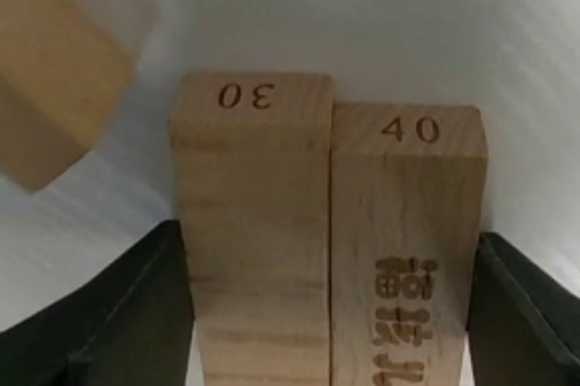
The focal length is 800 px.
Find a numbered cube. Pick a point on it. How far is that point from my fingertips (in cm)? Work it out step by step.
Where the fingertips would meet: at (327, 242), depth ~ 14.9 cm
Numbered cube: at (249, 132), depth ~ 11.8 cm
Forward = object depth - fingertip depth = 11.8 - 14.9 = -3.1 cm
Right of the fingertips ~ -1.1 cm
Down from the fingertips ~ -2.1 cm
Total distance = sqrt(forward**2 + right**2 + down**2) = sqrt((-3.1)**2 + (-1.1)**2 + (-2.1)**2) = 3.9 cm
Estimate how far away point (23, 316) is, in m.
0.167
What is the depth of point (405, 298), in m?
0.136
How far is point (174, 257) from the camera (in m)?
0.127
